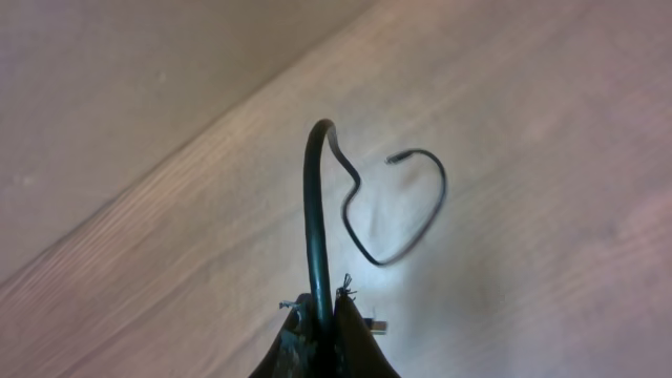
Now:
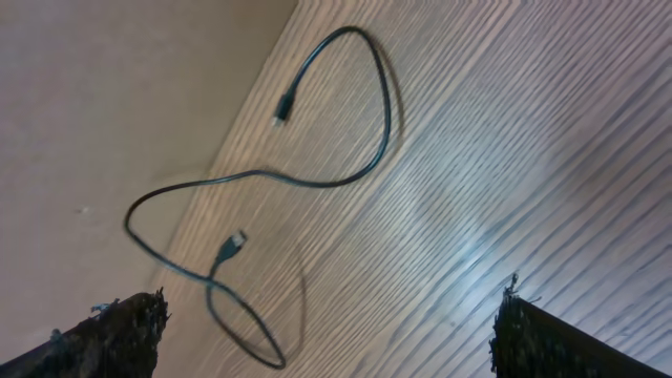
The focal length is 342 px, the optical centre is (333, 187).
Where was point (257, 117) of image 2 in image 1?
[311, 68]
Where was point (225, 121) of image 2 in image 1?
[284, 61]
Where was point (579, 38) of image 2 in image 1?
[539, 84]
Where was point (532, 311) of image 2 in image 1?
on the gripper
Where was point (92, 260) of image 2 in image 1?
[129, 128]
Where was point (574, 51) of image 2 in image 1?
[535, 90]
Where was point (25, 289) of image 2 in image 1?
[72, 123]
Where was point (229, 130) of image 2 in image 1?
[281, 71]
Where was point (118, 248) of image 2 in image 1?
[151, 127]
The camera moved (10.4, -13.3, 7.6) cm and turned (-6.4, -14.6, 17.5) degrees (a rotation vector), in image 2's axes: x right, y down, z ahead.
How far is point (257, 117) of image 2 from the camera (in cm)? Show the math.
In image 1: (311, 68)
Lens distortion: small
With the camera's turn undone = (311, 68) rotated by (6.4, 14.6, -17.5) degrees = (356, 23)
Parallax in x = 356 − 257 = 99 px
Pixels from centre = 356 − 333 = 23 px
Depth = (focal length × move right − pixels from centre × move ahead) ÷ parallax = (342 × 10.4 − 23 × 7.6) ÷ 99 = (3556.8 − 174.8) ÷ 99 = 3382 ÷ 99 = 34.2 cm
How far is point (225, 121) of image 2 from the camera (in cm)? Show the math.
In image 1: (284, 61)
Lens distortion: small
With the camera's turn undone = (284, 61) rotated by (6.4, 14.6, -17.5) degrees = (327, 27)
Parallax in x = 327 − 225 = 102 px
Pixels from centre = 327 − 333 = -6 px
Depth = (focal length × move right − pixels from centre × move ahead) ÷ parallax = (342 × 10.4 − (-6) × 7.6) ÷ 102 = (3556.8 − (-45.6)) ÷ 102 = 3602.4 ÷ 102 = 35.3 cm
